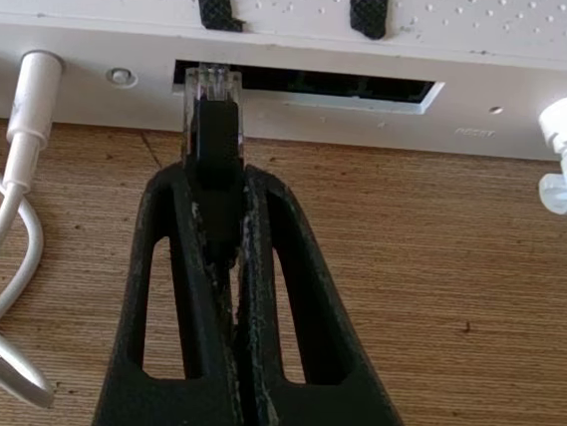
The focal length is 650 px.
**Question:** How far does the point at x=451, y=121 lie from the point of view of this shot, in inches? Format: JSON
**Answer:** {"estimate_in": 6.1}

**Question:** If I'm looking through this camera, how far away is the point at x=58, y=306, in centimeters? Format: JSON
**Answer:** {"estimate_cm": 12.7}

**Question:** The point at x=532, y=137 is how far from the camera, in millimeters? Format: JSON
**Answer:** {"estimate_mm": 162}

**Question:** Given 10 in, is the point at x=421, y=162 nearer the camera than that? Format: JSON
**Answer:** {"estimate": true}

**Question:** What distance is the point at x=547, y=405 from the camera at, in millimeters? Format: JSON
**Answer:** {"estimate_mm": 145}

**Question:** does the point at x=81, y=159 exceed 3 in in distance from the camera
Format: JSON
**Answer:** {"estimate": true}

